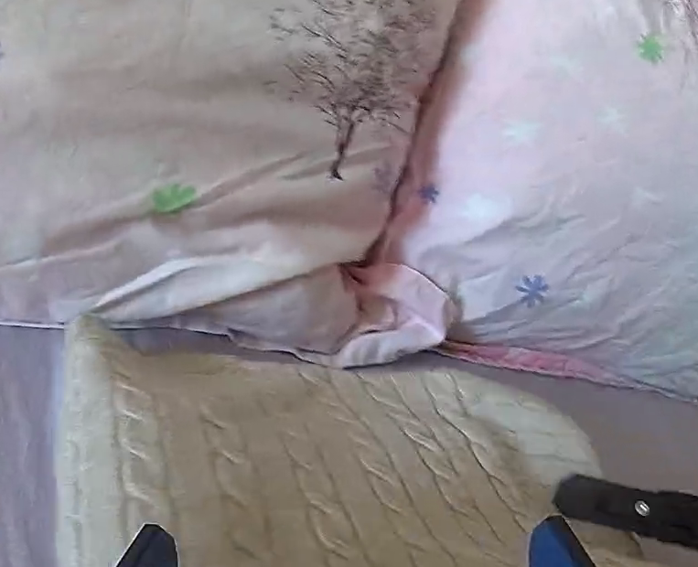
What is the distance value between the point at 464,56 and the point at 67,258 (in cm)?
26.8

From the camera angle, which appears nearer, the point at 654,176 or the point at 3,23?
the point at 3,23

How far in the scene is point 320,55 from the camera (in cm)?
27.5

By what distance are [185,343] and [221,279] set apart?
40 millimetres

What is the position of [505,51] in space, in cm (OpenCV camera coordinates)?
(9.9, -15.5, 33.9)

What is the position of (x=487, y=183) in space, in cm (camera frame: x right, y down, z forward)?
(8.5, -6.4, 34.5)

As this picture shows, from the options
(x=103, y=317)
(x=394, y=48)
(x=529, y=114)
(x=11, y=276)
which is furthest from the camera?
(x=529, y=114)

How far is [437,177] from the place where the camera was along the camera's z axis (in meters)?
0.366

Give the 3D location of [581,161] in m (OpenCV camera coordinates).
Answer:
(0.147, -0.083, 0.338)

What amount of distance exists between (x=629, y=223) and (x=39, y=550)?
1.261 ft

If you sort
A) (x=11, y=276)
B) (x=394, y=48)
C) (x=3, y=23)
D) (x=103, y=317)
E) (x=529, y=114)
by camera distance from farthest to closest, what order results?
(x=529, y=114) > (x=394, y=48) > (x=103, y=317) > (x=11, y=276) > (x=3, y=23)

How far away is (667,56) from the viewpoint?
0.342 meters

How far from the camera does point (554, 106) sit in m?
0.334

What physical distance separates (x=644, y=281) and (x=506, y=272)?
120 mm

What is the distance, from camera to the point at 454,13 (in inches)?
13.26

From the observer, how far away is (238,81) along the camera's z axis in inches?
10.24

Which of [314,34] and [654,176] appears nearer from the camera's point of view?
[314,34]

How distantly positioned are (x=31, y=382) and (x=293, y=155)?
0.170 meters

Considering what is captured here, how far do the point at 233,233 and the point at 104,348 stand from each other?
0.279 feet

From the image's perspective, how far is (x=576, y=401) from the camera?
1.349 feet

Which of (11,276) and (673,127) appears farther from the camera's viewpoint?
(673,127)

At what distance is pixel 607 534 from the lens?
0.228 metres

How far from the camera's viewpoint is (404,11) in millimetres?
297
